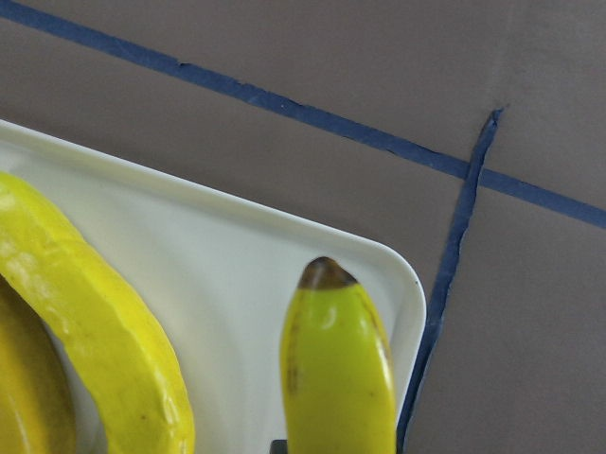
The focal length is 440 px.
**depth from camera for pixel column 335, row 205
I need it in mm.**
231 mm.

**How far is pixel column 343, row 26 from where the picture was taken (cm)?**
23.8 cm.

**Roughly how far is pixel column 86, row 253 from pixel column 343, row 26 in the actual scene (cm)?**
17.4 cm.

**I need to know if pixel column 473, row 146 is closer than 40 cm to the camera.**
Yes.

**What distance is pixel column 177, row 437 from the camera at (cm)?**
18.8 cm.

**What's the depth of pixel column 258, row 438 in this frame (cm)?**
21.7 cm.

